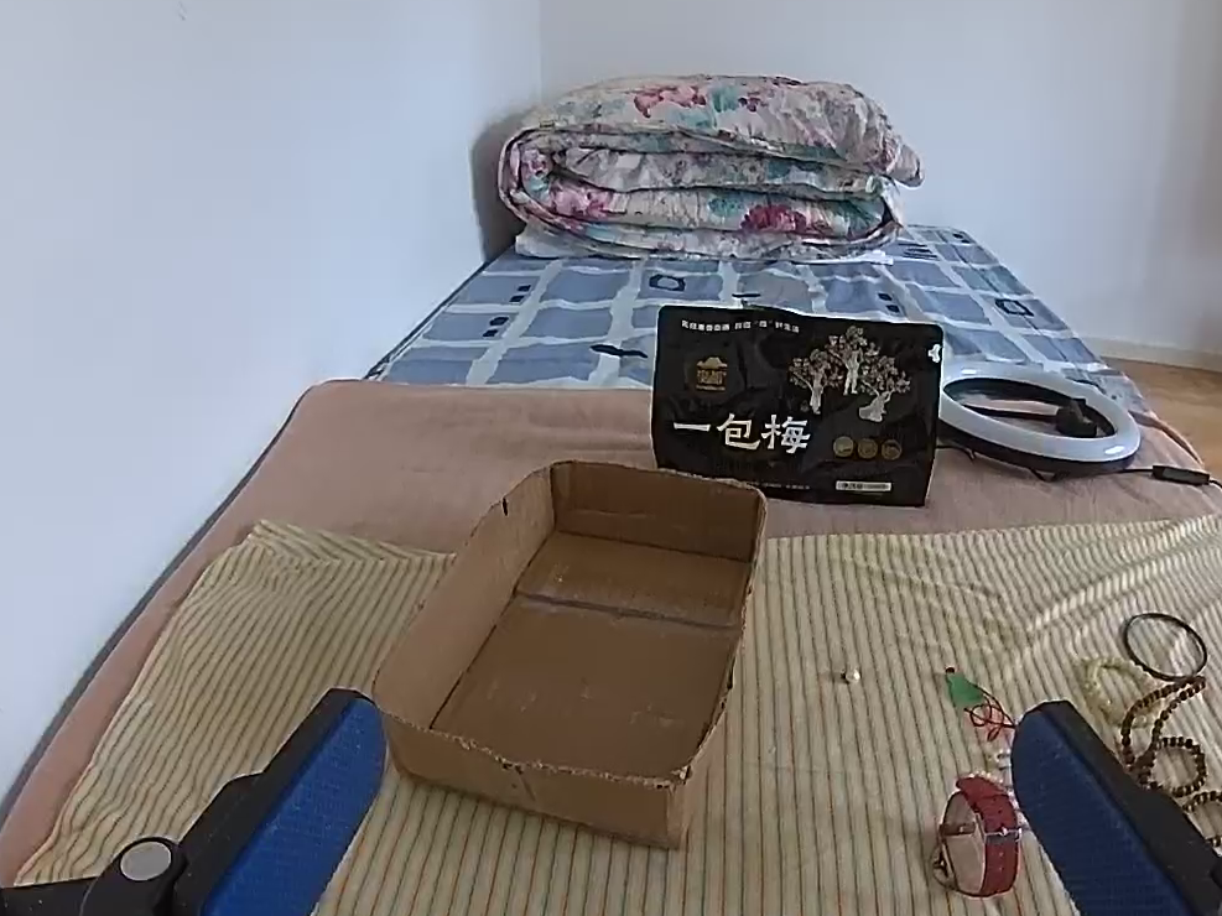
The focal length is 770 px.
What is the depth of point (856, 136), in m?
1.178
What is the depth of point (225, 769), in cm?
36.7
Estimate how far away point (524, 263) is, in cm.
132.2
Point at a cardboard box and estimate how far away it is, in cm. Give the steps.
Pixel: (560, 678)
Edges: (434, 590), (731, 675)
Span in pixels = sqrt((731 - 434)**2 + (675 - 590)**2) = 309 px
True span ~ 18.6 cm
Distance from the camera = focal length * true span / span in pixels = 770 * 18.6 / 309 = 46.3 cm
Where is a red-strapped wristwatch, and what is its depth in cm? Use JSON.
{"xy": [979, 836], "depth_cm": 31.1}
